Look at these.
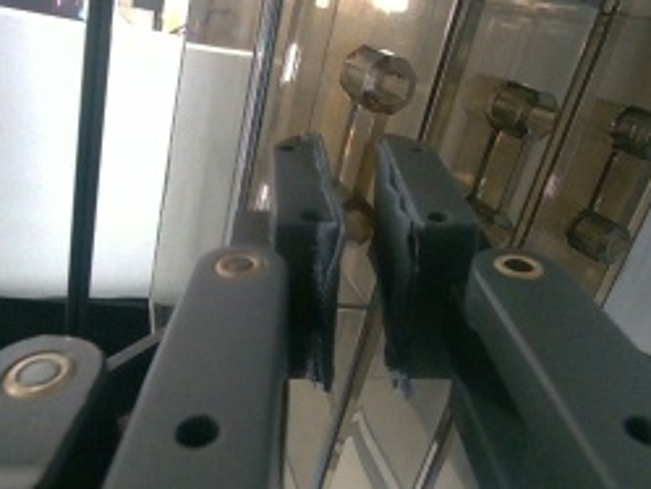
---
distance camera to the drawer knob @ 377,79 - 104 mm
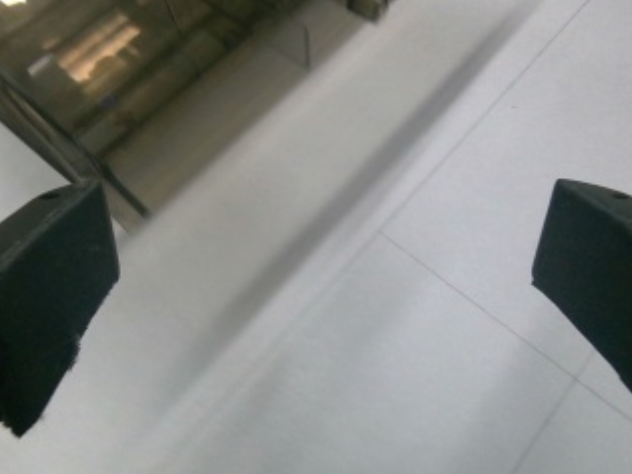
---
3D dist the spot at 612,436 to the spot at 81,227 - 181 mm
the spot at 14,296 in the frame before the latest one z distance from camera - 993 mm
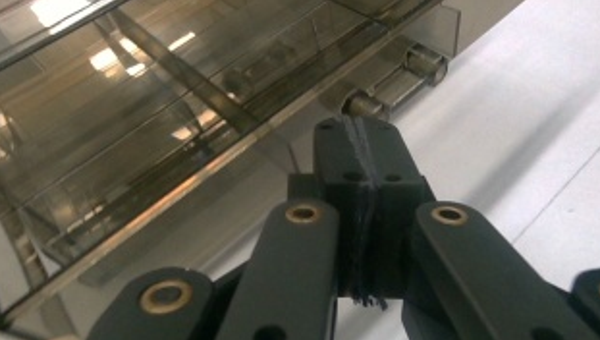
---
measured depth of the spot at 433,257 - 70 mm
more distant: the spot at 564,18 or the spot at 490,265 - the spot at 564,18
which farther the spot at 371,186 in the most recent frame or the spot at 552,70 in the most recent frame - the spot at 552,70 in the most recent frame
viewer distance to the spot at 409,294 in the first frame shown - 86 mm
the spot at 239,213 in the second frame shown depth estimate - 197 mm
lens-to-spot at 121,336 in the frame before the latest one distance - 177 mm
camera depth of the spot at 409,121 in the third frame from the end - 103 mm
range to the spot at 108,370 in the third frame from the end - 67 mm
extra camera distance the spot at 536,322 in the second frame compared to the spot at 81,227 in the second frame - 95 mm
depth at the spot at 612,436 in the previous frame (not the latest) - 155 mm
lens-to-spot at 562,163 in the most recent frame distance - 180 mm
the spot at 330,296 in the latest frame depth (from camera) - 62 mm
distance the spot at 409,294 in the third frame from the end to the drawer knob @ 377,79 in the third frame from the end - 42 mm
